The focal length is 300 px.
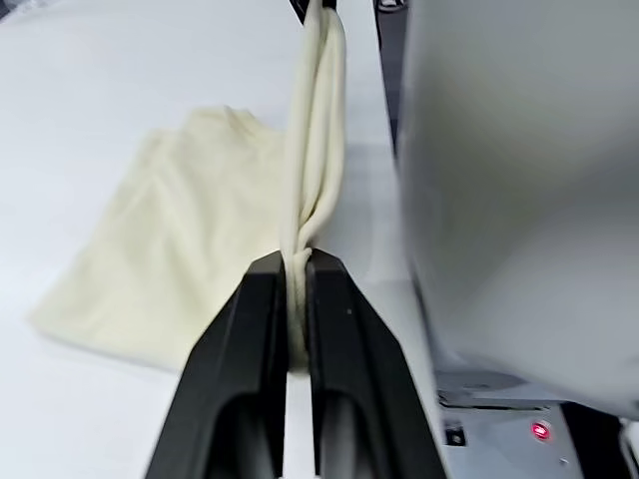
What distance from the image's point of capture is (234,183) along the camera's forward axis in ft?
0.84

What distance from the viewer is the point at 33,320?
21.6cm

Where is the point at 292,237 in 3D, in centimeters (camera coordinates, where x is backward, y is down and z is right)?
(-8.6, -0.5, -0.8)

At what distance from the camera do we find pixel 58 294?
8.81 inches

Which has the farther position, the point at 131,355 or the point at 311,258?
the point at 131,355

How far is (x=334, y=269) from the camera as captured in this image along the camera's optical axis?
7.3cm

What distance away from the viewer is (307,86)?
0.334 feet

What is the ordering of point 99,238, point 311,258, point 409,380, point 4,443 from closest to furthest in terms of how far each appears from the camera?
1. point 409,380
2. point 311,258
3. point 4,443
4. point 99,238

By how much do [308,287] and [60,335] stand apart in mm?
228

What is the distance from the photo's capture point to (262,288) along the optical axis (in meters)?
0.07

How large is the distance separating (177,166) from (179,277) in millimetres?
112

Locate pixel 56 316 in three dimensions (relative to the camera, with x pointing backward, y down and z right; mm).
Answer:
(-215, 45, -187)

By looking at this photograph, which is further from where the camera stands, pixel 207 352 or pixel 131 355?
pixel 131 355

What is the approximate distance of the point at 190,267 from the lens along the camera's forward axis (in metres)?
0.22

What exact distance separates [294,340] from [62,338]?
218 millimetres

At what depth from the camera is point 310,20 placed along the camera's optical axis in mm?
106

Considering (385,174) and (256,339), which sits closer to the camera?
(256,339)

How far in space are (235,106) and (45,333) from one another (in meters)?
0.28

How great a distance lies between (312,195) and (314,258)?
0.97 inches

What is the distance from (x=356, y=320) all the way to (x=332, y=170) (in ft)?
0.17

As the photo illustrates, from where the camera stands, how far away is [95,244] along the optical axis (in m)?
0.24

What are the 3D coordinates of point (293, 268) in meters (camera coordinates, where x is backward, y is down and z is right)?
(-0.081, 0.004, -0.007)

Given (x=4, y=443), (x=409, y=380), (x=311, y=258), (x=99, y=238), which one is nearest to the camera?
(x=409, y=380)
